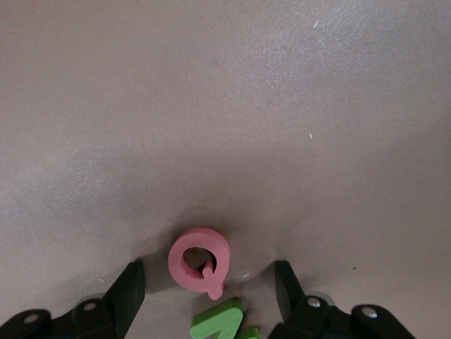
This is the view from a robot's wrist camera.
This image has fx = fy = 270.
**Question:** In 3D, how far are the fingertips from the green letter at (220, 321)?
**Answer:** 2.9 cm

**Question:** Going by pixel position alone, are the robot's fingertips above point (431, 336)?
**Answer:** yes

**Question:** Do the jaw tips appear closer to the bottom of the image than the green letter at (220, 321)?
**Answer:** no

